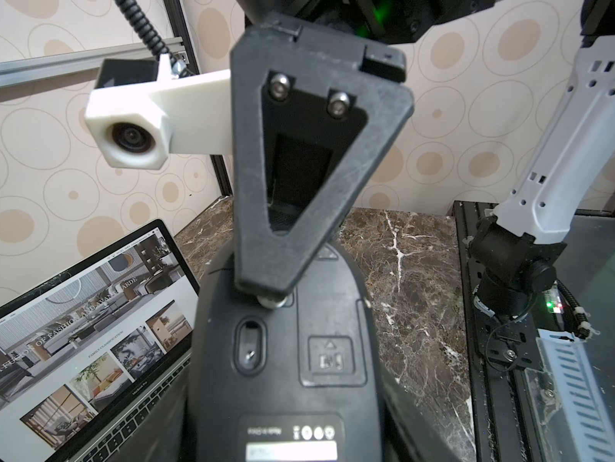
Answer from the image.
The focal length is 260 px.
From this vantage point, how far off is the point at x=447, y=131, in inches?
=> 24.8 inches
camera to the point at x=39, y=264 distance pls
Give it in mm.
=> 468 millimeters
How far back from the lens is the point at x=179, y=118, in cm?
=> 11.7 centimeters
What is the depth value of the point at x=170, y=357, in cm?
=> 41.1 centimeters
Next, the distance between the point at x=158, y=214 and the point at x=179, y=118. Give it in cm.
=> 70.0 centimeters
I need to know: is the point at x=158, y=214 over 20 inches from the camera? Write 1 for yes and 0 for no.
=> 1
